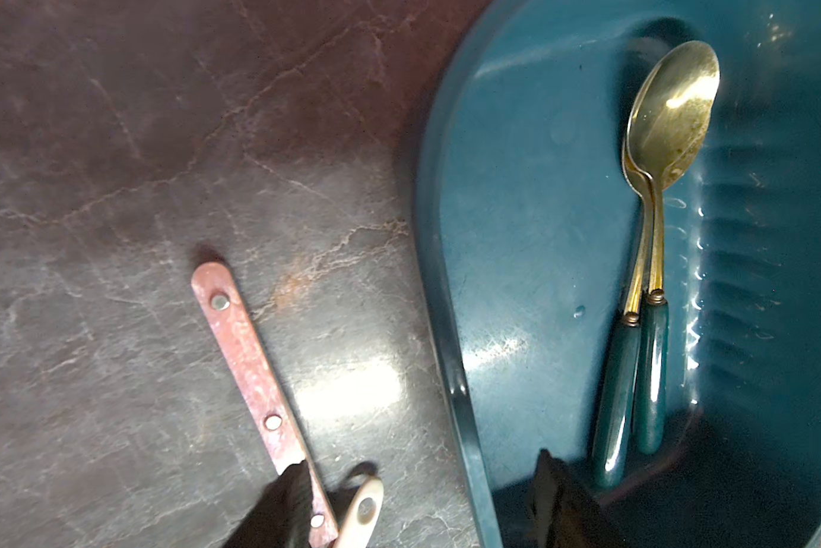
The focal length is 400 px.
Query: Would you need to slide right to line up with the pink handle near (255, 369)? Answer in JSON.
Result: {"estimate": false}
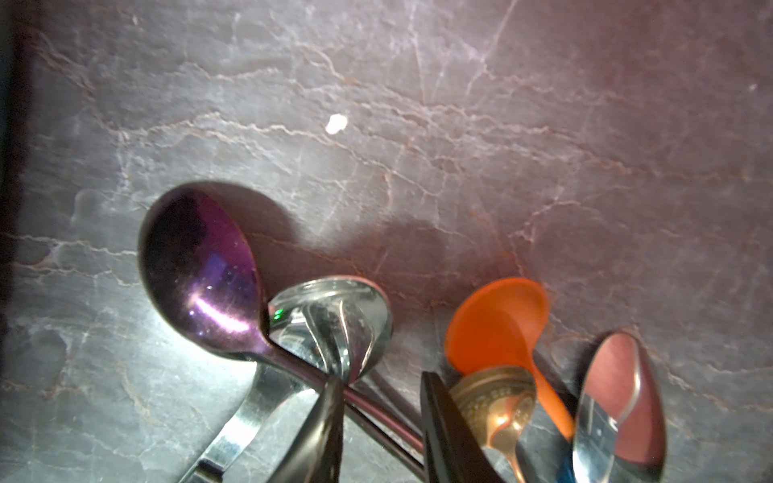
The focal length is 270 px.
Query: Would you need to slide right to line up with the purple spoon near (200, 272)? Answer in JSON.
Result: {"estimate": false}
